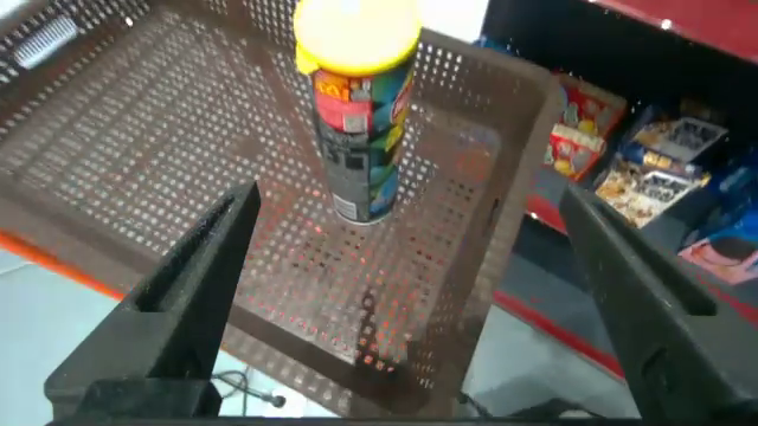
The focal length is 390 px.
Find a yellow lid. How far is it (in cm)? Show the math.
Location: (357, 34)
Edges: (296, 38), (417, 38)
Apparent size = 417 − 296 = 121 px
Actual size ≈ 6.8 cm
Depth = focal length × actual size ÷ apparent size = 390 × 6.8 ÷ 121 = 21.9 cm
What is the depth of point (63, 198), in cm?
40.4
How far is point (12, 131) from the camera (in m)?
0.428
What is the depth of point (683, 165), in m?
0.575
